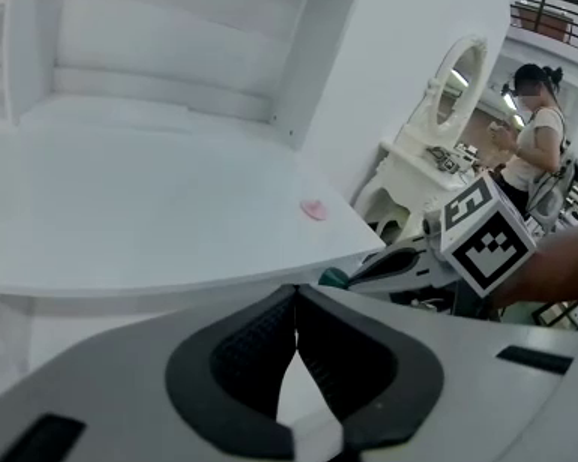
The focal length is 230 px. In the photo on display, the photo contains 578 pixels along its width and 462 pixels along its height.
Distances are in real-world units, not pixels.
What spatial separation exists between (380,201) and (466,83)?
43.06 inches

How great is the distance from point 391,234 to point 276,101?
1.26 m

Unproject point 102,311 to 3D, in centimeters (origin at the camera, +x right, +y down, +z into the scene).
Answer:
(-26.6, 13.1, 28.2)

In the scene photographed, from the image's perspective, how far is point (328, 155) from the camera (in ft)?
3.33

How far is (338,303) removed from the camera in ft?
0.30

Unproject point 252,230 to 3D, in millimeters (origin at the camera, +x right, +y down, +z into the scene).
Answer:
(-52, 0, 331)

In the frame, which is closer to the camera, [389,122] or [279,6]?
[279,6]

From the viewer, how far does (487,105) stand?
3406 millimetres

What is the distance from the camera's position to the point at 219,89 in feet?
1.93

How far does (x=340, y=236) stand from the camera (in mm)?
390

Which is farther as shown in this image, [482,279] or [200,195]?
[200,195]

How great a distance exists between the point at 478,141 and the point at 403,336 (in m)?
5.86

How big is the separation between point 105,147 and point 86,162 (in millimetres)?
59

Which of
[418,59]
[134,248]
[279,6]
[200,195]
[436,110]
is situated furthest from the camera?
[436,110]

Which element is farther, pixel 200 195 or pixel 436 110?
pixel 436 110

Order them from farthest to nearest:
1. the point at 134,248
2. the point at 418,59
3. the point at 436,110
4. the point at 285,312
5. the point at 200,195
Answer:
the point at 436,110 → the point at 418,59 → the point at 200,195 → the point at 134,248 → the point at 285,312

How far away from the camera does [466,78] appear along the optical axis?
1.10 m

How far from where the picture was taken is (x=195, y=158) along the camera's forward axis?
1.359ft

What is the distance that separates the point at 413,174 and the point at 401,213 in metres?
0.34

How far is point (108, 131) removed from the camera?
36.4 cm

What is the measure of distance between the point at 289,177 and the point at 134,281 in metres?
0.36

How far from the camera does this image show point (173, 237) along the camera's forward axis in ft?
0.89

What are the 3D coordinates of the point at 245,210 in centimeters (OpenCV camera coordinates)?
(-6.9, -3.1, 35.6)
